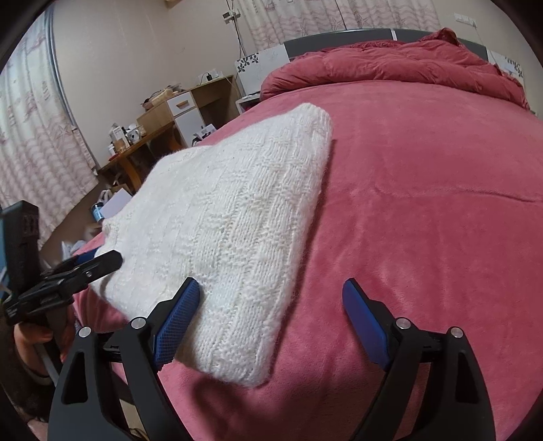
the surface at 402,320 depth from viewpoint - 67 millimeters.
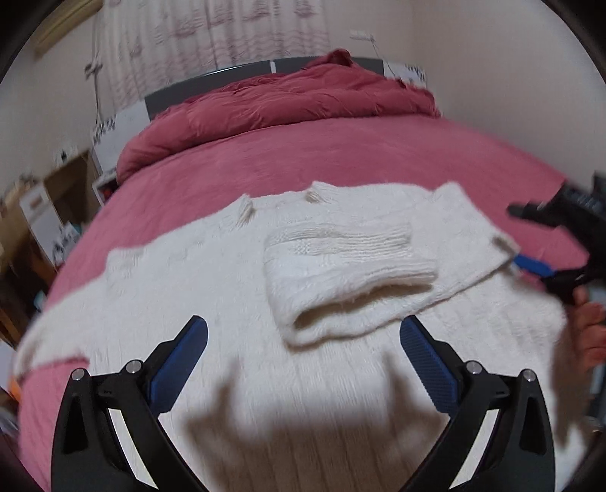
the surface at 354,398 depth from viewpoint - 124 millimeters.
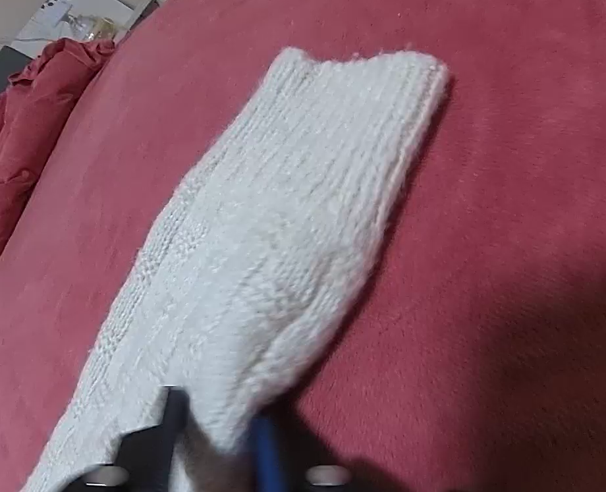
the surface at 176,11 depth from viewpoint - 505 millimeters.
